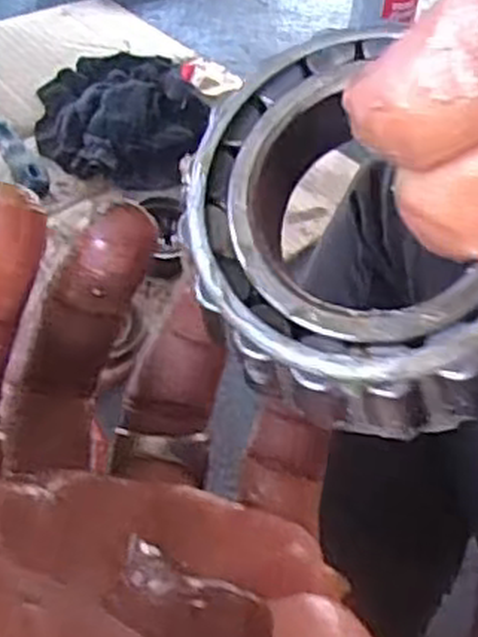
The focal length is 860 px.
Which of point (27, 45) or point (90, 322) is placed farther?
point (27, 45)

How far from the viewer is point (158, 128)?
0.81 metres

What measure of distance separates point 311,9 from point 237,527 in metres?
0.95

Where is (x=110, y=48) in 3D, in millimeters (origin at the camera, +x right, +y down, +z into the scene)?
(-141, -295, 920)

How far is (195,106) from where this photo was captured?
837 mm

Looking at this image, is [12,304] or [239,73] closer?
[12,304]

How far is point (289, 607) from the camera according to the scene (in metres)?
0.17

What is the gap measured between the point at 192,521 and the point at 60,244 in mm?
585

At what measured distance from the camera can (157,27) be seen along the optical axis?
97.1 centimetres

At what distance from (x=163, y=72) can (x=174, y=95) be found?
3.9cm

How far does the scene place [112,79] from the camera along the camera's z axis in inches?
33.55

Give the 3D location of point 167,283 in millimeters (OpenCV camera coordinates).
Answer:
(-58, -30, 717)

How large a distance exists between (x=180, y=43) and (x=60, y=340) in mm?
817

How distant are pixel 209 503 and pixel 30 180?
61.6 centimetres

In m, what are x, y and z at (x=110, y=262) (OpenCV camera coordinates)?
(-0.026, -0.012, 0.179)

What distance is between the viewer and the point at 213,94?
877mm

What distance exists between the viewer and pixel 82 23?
0.93m

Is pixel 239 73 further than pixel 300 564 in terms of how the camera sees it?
Yes

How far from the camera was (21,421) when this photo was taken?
188 millimetres

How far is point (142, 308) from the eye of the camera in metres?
0.70
